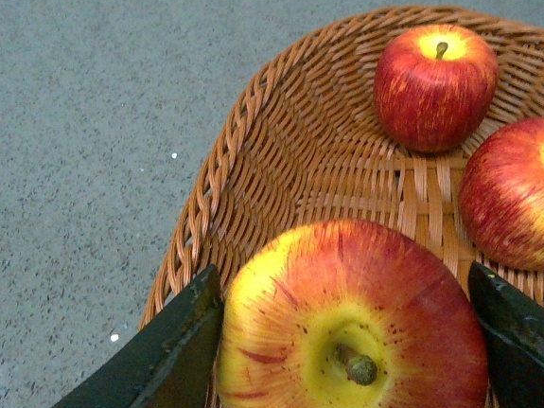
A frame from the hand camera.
Question: To tow the yellow-red apple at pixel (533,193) further from the centre of the photo, which side of it should the rope be tied to, right or left?
(a) right
(b) left
Answer: a

Question: For the yellow-red apple to stay on its side of the gripper but get farther away, must it move left or right in the camera's view?
(a) right
(b) left
Answer: a

